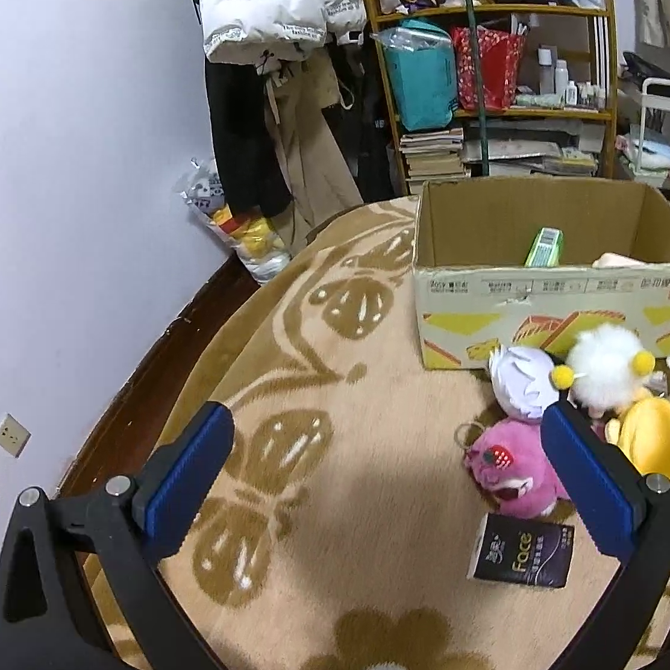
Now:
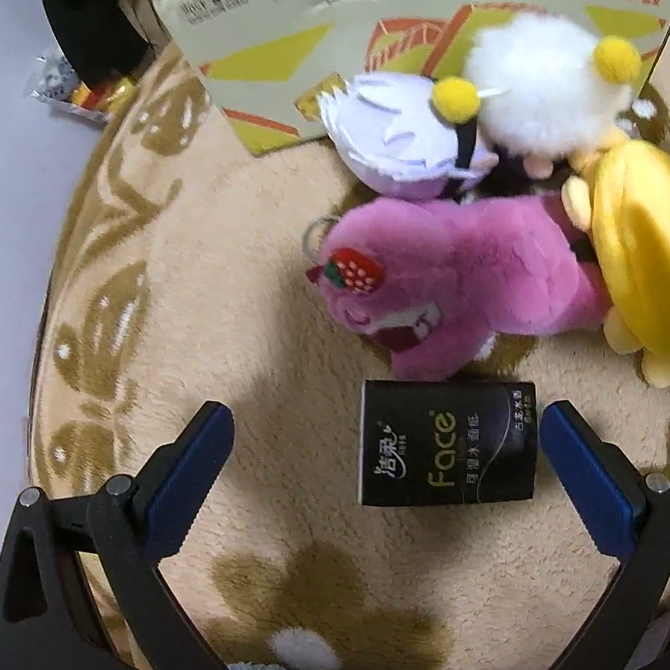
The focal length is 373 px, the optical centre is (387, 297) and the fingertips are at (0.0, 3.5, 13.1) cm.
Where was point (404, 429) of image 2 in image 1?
[504, 539]
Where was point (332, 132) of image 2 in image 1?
[497, 382]
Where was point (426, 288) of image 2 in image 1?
[530, 470]
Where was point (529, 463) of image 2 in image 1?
[566, 567]
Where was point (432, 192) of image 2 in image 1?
[540, 421]
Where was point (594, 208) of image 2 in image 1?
[621, 435]
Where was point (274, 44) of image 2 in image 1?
[470, 316]
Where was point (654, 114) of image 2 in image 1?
out of view
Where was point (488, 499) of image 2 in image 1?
[540, 583]
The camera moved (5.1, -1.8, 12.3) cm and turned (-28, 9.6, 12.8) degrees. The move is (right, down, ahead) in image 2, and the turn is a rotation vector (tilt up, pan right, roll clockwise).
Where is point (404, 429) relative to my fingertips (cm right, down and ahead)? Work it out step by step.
Match in image 1: (504, 539)
Lens distortion: too large to triangulate
Depth ≈ 12.1 cm
Right of the camera ≈ 0.6 cm
Down from the camera ≈ 4.5 cm
Offset = (right, down, depth) − fingertips = (0.6, 4.5, 12.1) − (0.0, 3.5, 13.1) = (0.6, 1.0, -1.0) cm
Between the fingers? yes
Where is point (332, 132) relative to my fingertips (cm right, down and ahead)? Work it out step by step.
Match in image 1: (497, 382)
Lens distortion: too large to triangulate
Depth ≈ 12.6 cm
Right of the camera ≈ -2.0 cm
Down from the camera ≈ -6.1 cm
Offset = (right, down, depth) − fingertips = (-2.0, -6.1, 12.6) − (0.0, 3.5, 13.1) = (-2.0, -9.6, -0.5) cm
Between the fingers? no
